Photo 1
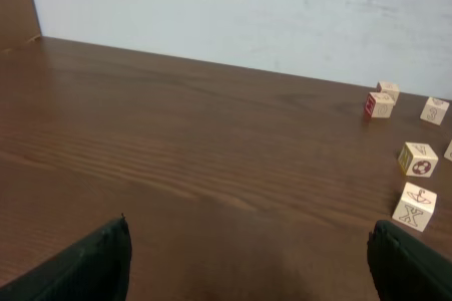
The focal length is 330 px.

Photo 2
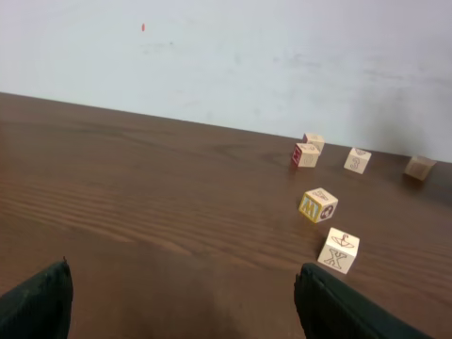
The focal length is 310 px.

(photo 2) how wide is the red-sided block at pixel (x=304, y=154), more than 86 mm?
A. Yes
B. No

B

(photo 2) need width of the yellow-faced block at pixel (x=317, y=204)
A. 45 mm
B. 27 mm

A

